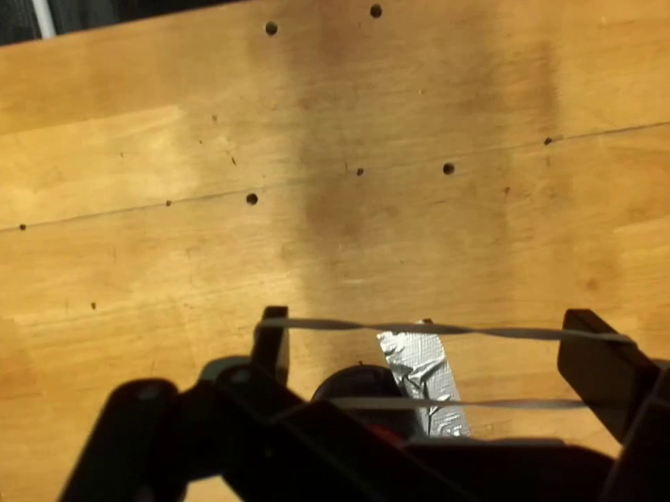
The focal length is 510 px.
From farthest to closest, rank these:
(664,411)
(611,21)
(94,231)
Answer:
(94,231) → (611,21) → (664,411)

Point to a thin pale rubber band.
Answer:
(512,332)

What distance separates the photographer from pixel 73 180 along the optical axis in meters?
0.418

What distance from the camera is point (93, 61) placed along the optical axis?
399 mm

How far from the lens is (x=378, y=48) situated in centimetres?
39.0

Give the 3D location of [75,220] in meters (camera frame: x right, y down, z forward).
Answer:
(-0.216, -0.025, 0.424)

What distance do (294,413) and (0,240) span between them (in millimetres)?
436

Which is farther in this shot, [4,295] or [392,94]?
[4,295]

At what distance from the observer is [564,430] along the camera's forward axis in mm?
445

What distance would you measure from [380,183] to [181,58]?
18.2 centimetres

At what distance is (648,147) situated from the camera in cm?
39.7

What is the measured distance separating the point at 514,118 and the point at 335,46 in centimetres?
14.8

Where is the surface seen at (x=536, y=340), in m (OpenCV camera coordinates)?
(0.168, 0.075, 0.430)

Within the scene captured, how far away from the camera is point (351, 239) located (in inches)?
16.50

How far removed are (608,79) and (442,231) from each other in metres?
0.167

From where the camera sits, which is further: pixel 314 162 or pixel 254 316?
pixel 254 316

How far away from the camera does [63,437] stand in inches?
18.17

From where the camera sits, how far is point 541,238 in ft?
1.356
